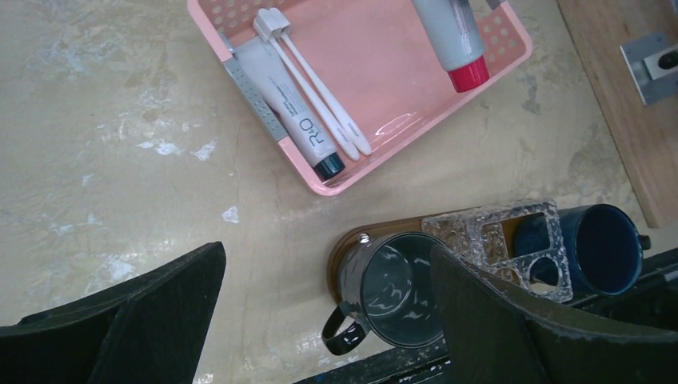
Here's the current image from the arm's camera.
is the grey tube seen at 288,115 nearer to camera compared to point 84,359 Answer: no
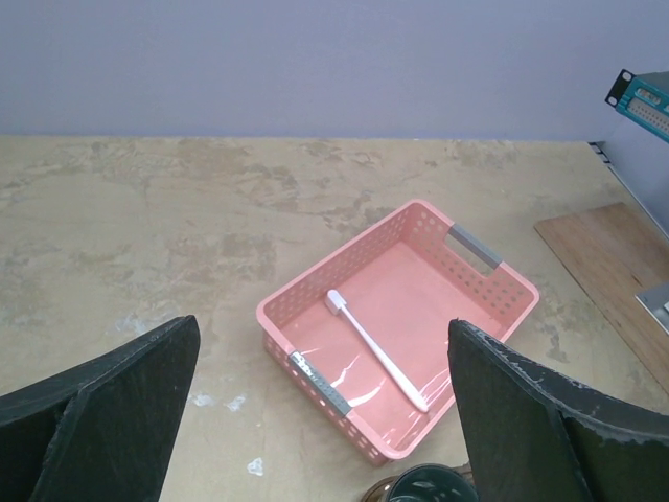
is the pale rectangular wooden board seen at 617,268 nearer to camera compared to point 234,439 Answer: no
